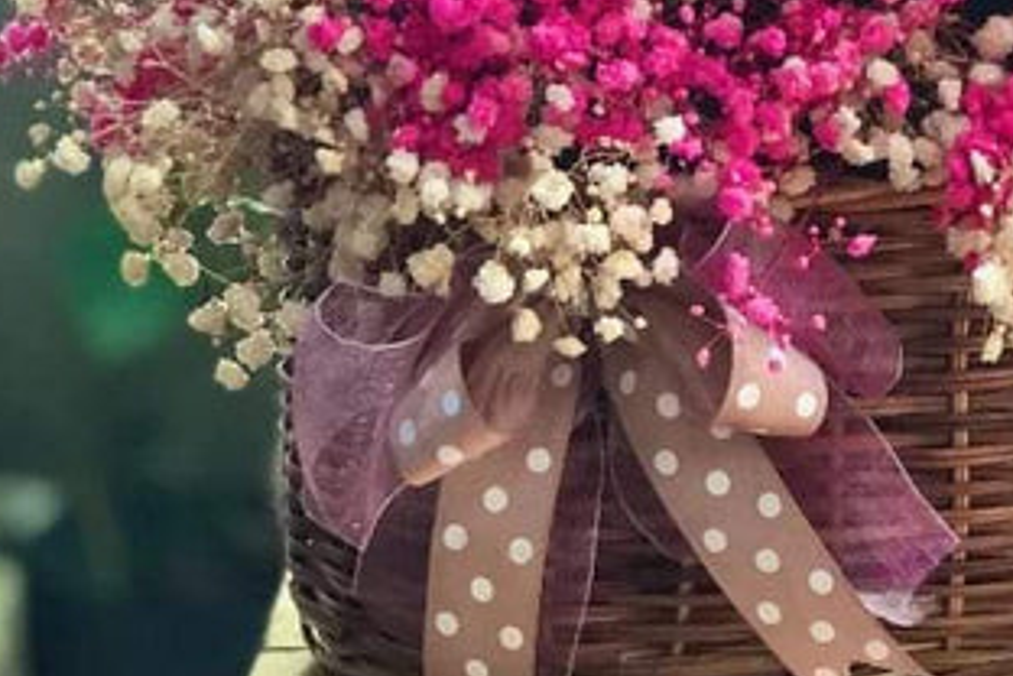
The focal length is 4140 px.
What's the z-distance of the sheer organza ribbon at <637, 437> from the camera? It's 44 in away.
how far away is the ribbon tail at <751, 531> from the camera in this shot Maybe 44 in.
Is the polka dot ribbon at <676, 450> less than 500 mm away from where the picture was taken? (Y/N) N.
